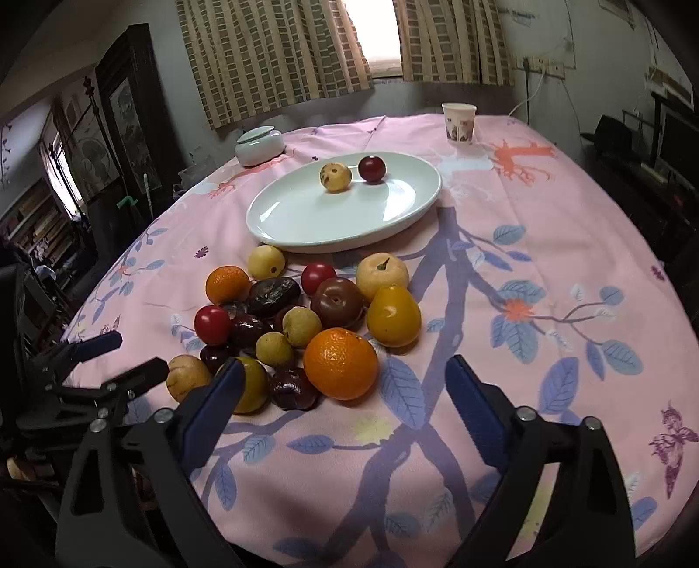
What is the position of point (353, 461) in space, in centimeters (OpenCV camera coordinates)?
(0.4, 9.4, 12.3)

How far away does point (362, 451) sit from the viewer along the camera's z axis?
0.128m

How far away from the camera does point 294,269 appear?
0.274 meters

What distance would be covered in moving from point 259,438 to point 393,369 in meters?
0.101

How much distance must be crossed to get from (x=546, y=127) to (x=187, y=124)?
2.023 metres

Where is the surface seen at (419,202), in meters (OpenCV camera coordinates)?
(0.088, -0.100, 0.303)

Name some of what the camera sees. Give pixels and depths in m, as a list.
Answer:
- pale oval plate [306, 219]: 0.341 m
- lidded pale green jar [259, 145]: 0.601 m
- paper cup [458, 121]: 0.424 m
- orange [341, 345]: 0.155 m

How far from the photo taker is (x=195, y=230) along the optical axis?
422 mm

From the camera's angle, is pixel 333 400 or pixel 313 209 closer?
pixel 333 400

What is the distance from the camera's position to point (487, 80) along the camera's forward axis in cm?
71.5

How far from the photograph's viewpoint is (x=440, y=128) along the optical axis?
1.812 ft

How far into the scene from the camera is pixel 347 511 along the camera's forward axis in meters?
0.100

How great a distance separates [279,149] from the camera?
25.35 inches

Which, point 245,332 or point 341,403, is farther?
point 245,332

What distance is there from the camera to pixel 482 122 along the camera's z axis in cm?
55.3

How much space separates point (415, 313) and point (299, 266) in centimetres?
14.3

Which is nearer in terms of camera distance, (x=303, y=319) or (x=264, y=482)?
(x=264, y=482)

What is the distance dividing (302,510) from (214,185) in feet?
2.279
